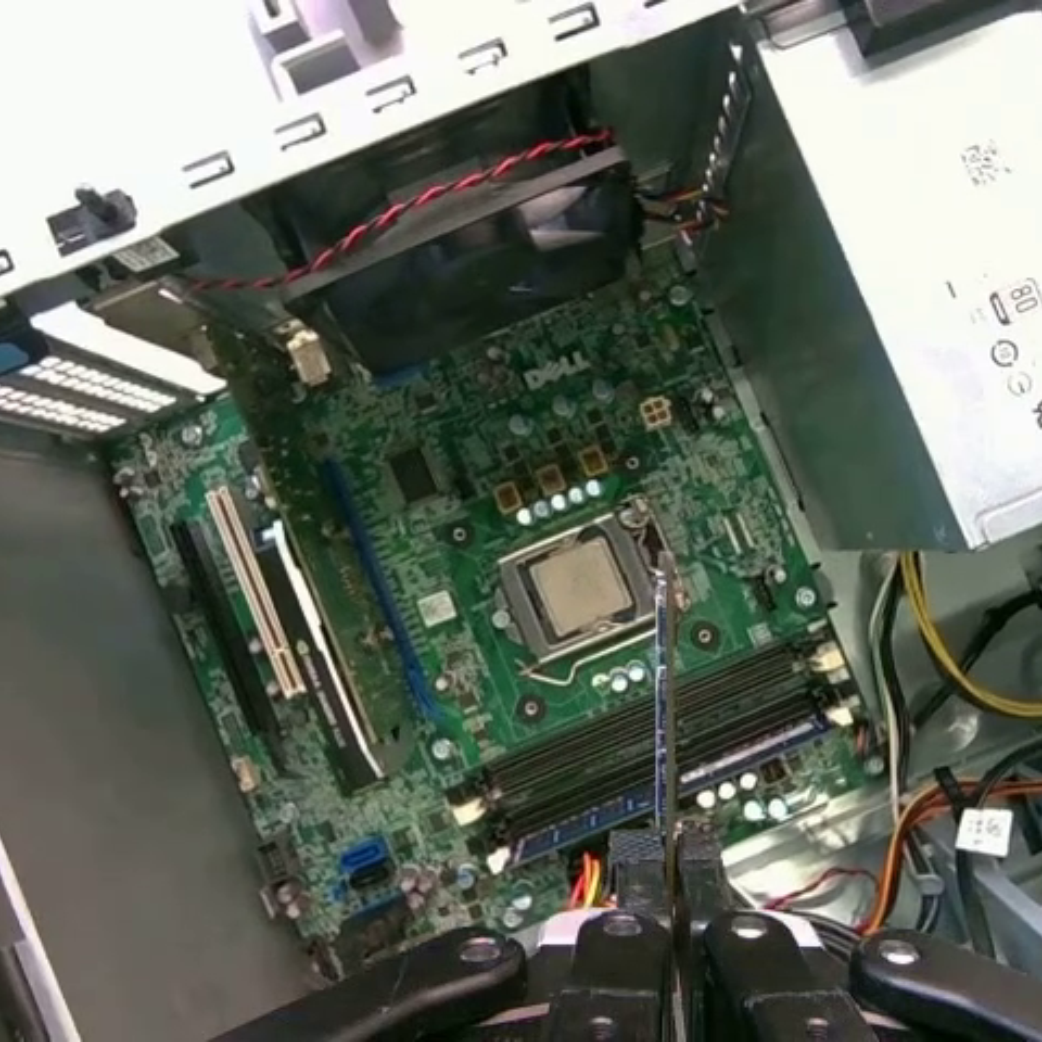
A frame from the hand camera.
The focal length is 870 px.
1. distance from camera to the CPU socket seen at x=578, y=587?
The camera is 339 mm from the CPU socket seen at x=578, y=587.
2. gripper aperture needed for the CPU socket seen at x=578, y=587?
Something like 55 mm.
